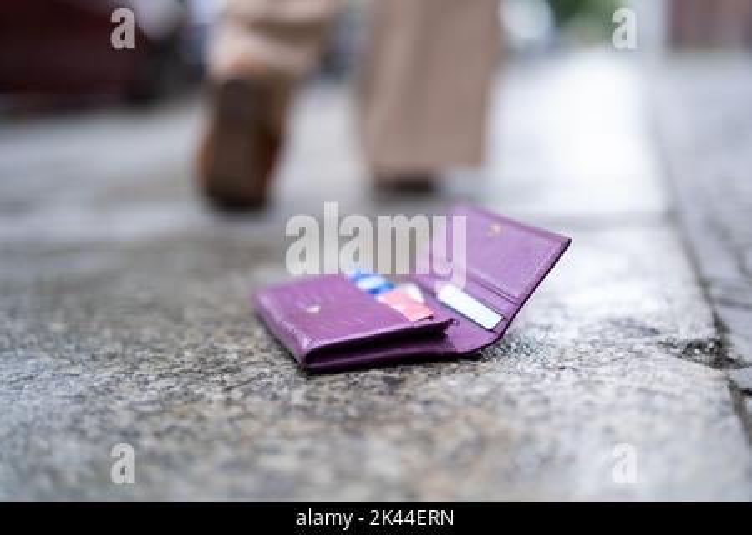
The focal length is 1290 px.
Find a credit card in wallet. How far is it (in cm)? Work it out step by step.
Location: (468, 306)
Endpoints: (440, 290), (497, 323)
Span in the image = √((497 − 440)² + (323 − 290)²) = 66 px
Real span ≈ 3.9 cm
Depth = focal length × real span / span in the image = 1290 × 3.9 / 66 = 76.2 cm
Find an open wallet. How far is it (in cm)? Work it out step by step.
Location: (423, 318)
Endpoints: (279, 338), (564, 251)
Span in the image = √((564 − 279)² + (338 − 251)²) = 298 px
Real span ≈ 17.1 cm
Depth = focal length × real span / span in the image = 1290 × 17.1 / 298 = 74.0 cm
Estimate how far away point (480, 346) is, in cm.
72.3
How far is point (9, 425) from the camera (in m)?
0.665
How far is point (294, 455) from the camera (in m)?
0.622
